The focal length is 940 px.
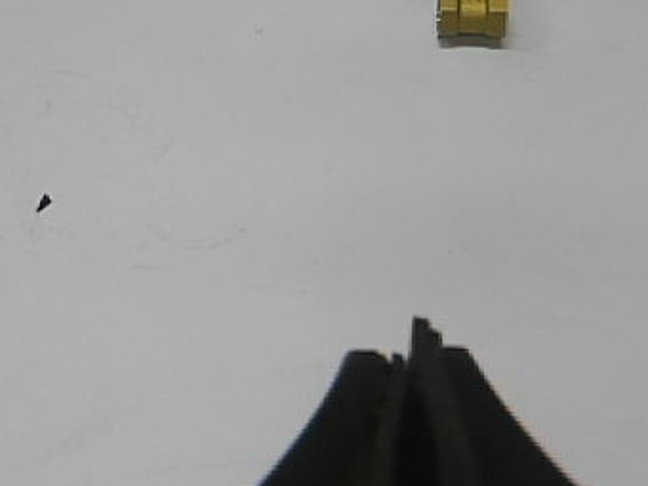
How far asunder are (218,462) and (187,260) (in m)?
0.089

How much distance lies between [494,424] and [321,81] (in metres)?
0.374

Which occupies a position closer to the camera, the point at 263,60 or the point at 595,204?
the point at 595,204

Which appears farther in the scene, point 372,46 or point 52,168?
point 372,46

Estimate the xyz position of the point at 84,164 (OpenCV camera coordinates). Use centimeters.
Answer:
(-10.4, -3.5, 42.3)

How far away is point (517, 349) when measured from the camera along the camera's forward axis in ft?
1.195

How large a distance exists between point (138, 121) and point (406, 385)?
0.355 meters

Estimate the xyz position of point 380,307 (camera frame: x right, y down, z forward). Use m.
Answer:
(0.023, 0.026, 0.377)

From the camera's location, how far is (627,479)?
332 millimetres

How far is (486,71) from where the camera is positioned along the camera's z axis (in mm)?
455

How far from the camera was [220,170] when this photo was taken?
420 mm

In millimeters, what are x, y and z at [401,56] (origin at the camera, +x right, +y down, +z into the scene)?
(38, -93, 462)

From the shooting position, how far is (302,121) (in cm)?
43.7

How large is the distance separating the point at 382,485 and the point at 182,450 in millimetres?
272

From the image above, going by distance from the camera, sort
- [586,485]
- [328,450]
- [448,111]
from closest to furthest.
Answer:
1. [328,450]
2. [586,485]
3. [448,111]

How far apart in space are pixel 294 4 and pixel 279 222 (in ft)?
0.460

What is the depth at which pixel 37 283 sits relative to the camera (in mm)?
387

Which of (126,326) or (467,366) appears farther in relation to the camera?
(126,326)

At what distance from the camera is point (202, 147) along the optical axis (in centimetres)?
42.9

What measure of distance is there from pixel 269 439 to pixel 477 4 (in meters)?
0.233

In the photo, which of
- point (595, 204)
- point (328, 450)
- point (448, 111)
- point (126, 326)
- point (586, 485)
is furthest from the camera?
point (448, 111)

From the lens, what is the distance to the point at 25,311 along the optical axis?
0.380 meters

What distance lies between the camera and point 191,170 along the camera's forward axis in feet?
1.380
